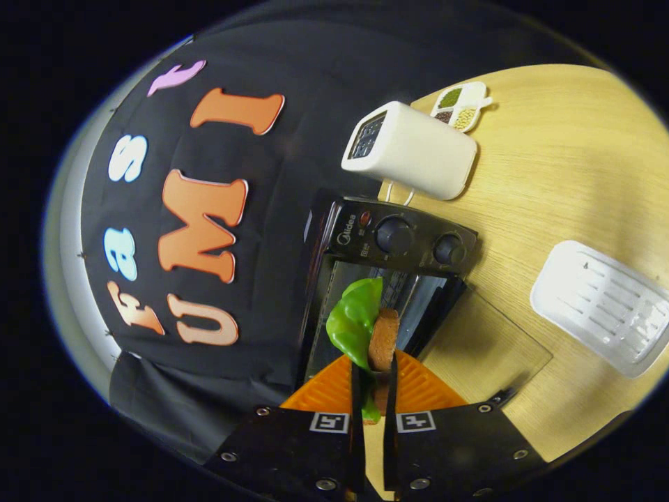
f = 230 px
Query: Depth reading at the food seen at (368, 328)? Round it. Answer in a sentence.
Result: From the viewpoint of this photo, the food seen at (368, 328) is 12 cm away.
Query: Tell me if the white toaster seen at (413, 150) is beyond 10 cm from the camera.
Result: yes
Query: Which one's nearer, the toaster oven seen at (420, 240) or the surface at (263, 313)? Answer in a sentence.
Result: Depth-wise, of the toaster oven seen at (420, 240) and the surface at (263, 313), the nearer is the toaster oven seen at (420, 240).
Query: Tell me if the surface at (403, 268) is nearer to the camera than 10 cm.
Result: no
Query: Relative to the camera, is the surface at (178, 241) nearer than the surface at (240, 323)?
Result: yes
Query: which is deeper the surface at (313, 360) or the surface at (329, 265)
Answer in a sentence.
Result: As for the surface at (313, 360) and the surface at (329, 265), the farther away is the surface at (313, 360).
Query: the depth at the surface at (382, 134)? Round it. Tell me briefly.
Result: The surface at (382, 134) sits 23 cm from the camera.
Query: Compute the norm of the vector from the food seen at (368, 328) to the white toaster seen at (413, 150). Round it. Answer in a sentence.
Result: The 3D distance between the food seen at (368, 328) and the white toaster seen at (413, 150) comes to 23 cm.
